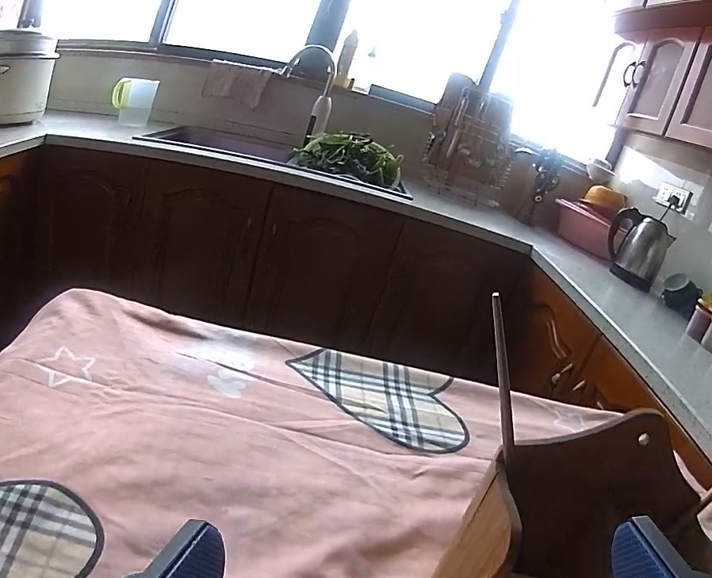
pixel <625, 116> z-depth	1.42 meters.
depth at pixel <500, 87>	1.86 meters.
closer to viewer pixel <74, 105> vs pixel <253, 562>	Pixel <253, 562>.
